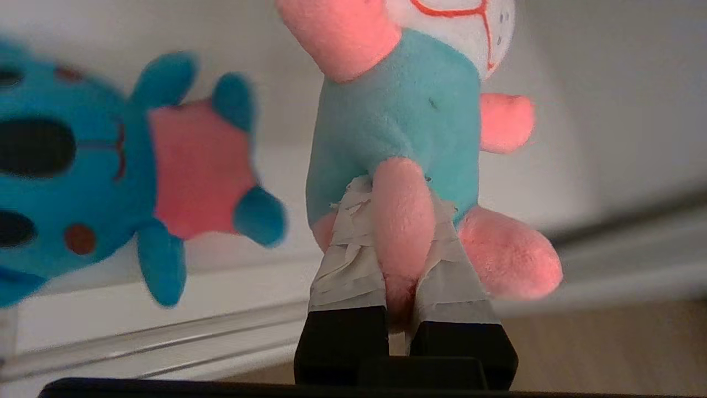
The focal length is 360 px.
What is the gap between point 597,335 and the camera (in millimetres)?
1249

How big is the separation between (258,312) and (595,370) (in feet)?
3.694

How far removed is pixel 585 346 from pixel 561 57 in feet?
3.449

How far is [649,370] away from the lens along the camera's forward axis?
4.086ft

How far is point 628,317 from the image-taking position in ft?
4.359

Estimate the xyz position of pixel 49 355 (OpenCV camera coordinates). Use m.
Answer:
(-0.490, 0.245, 0.578)

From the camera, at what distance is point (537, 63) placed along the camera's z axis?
0.606 metres

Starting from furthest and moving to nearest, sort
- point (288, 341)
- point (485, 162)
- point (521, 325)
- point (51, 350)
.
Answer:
point (521, 325) → point (288, 341) → point (51, 350) → point (485, 162)

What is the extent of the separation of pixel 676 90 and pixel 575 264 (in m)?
0.252

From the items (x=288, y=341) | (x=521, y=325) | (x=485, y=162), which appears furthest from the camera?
(x=521, y=325)

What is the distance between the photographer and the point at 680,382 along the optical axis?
4.208 ft

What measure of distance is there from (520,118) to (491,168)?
0.921 feet

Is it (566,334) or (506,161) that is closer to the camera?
(506,161)

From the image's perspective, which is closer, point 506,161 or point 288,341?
point 506,161

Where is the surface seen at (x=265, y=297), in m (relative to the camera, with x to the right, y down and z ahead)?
(-0.184, 0.199, 0.756)

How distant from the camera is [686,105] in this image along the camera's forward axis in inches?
16.90

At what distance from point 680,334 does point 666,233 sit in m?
1.410

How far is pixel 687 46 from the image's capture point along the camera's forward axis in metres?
0.427

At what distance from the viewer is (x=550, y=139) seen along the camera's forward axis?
530 millimetres

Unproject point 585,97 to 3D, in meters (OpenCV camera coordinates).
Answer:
(0.351, -0.160, 0.541)

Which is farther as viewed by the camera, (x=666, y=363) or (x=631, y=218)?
(x=666, y=363)

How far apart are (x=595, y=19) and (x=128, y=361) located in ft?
3.042

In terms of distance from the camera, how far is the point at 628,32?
1.591ft
